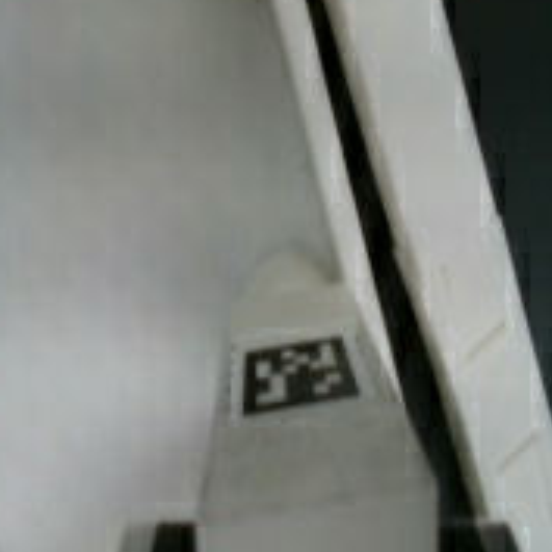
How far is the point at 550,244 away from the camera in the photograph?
0.148m

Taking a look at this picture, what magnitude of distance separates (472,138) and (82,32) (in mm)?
104

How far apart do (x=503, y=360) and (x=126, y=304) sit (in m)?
0.105

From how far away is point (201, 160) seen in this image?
143 mm

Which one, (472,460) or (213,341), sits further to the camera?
(213,341)

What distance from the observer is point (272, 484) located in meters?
0.064

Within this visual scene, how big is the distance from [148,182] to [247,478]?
0.090 metres

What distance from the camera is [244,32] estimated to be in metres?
0.139

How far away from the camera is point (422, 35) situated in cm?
11.4

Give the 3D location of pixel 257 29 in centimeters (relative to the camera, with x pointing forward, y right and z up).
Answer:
(13.8, -0.5, 3.9)

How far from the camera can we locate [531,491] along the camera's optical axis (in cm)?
12.9

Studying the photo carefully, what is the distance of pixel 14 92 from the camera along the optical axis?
0.140m

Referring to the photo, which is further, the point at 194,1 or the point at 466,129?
the point at 194,1

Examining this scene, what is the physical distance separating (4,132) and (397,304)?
116mm

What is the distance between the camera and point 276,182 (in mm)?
144

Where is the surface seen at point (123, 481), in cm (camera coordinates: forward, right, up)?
(15.4, -4.8, -3.6)

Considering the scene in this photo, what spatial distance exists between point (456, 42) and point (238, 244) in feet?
0.232

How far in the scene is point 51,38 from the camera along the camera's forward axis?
0.454ft

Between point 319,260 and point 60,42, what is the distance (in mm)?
80

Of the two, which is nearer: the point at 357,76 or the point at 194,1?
the point at 357,76

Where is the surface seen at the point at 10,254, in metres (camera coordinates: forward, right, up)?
(0.145, -0.077, 0.004)
